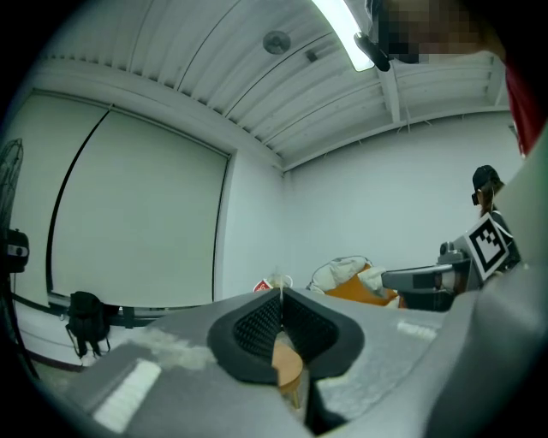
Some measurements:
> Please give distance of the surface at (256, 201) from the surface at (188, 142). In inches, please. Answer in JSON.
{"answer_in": 47}
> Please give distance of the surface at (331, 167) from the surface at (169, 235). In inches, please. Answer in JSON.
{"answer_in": 88}
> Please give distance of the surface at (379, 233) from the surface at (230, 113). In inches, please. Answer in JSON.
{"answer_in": 94}
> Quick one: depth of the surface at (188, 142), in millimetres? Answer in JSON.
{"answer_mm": 1304}
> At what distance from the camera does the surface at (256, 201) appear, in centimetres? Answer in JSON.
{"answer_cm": 173}
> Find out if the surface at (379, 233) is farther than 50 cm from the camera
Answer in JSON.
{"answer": true}
